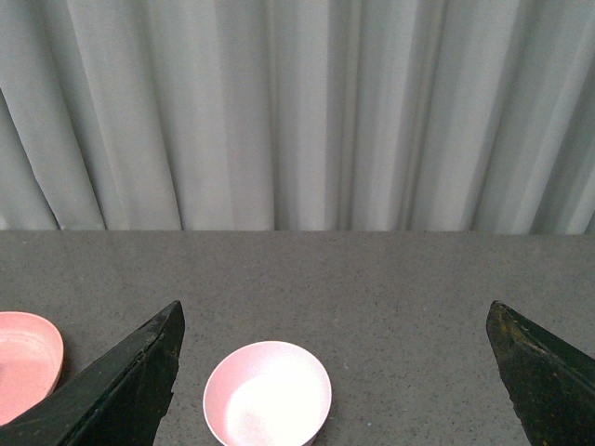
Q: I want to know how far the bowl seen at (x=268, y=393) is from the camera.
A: The bowl seen at (x=268, y=393) sits about 39.9 cm away.
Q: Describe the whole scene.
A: A light pink, rounded container sits near the bottom middle of a dark grey surface, and a salmon-coloured one is partly cut off at the left edge. Two black gripper fingers reach in from the lower left and lower right. A pleated grey curtain hangs behind the surface.
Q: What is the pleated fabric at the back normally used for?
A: It is a curtain, normally used to cover a window or screen off an area.
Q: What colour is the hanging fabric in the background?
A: Light grey.
